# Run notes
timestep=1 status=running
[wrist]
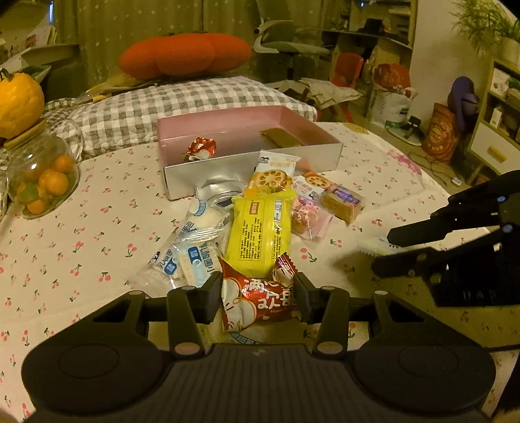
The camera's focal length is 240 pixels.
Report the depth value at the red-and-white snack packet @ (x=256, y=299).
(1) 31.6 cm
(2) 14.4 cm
(2) 14.4 cm
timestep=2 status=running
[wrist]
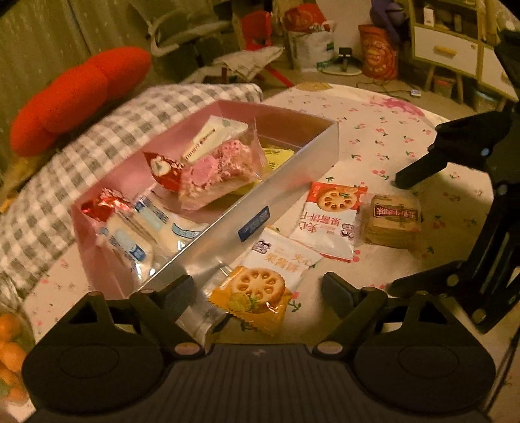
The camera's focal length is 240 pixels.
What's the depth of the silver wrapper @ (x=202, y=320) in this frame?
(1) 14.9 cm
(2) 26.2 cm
(1) 14.9 cm
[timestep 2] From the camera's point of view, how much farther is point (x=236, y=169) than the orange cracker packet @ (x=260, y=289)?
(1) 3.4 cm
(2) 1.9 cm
(1) 3.4 cm
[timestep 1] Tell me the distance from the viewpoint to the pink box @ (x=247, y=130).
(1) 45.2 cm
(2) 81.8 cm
(1) 45.2 cm
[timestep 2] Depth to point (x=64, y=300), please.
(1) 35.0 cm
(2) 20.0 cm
(2) 20.0 cm
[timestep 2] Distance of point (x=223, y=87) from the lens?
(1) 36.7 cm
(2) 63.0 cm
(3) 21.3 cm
(1) 36.7 cm
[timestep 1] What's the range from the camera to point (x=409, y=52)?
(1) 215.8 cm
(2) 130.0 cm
(2) 130.0 cm
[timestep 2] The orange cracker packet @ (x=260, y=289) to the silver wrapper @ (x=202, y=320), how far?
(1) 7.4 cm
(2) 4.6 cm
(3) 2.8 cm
(2) 4.6 cm
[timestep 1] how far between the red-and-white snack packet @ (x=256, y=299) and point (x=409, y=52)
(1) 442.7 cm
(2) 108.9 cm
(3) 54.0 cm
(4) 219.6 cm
(4) 219.6 cm
